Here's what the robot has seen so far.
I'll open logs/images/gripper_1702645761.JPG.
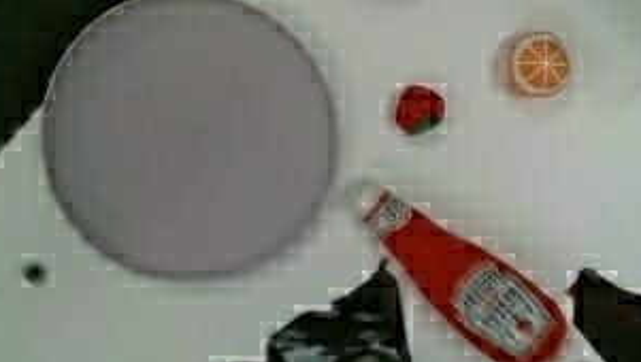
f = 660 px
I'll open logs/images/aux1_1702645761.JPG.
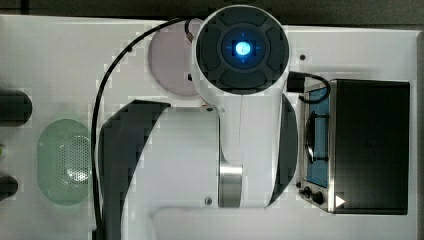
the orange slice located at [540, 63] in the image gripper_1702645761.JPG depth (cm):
57
